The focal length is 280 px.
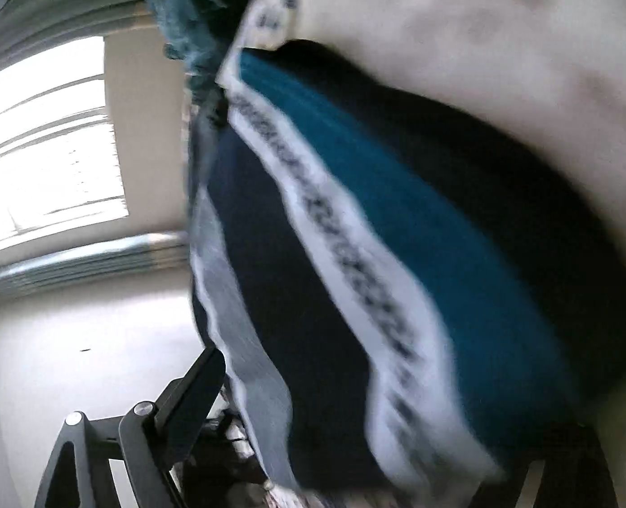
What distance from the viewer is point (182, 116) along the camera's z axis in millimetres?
1366

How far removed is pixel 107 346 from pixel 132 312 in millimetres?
393

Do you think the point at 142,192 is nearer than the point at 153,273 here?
Yes

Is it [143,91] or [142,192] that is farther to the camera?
[142,192]

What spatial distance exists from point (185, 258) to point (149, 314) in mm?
588

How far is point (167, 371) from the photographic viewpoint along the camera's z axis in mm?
1828

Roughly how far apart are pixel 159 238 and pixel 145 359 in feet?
3.205

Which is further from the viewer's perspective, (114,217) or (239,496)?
(114,217)

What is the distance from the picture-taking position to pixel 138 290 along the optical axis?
2084 mm

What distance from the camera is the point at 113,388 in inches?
63.73

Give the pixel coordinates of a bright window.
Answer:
[52,158]

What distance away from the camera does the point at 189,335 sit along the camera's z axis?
2.018 metres

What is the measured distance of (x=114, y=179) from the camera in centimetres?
161.9

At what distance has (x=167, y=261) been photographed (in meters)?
2.004

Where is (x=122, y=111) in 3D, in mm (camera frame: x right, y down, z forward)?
(-1100, -839, 1159)

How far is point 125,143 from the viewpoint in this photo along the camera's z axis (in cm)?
132.9

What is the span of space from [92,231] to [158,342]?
1.047 meters

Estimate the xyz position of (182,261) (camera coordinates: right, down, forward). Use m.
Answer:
(-1.063, 0.050, 2.083)
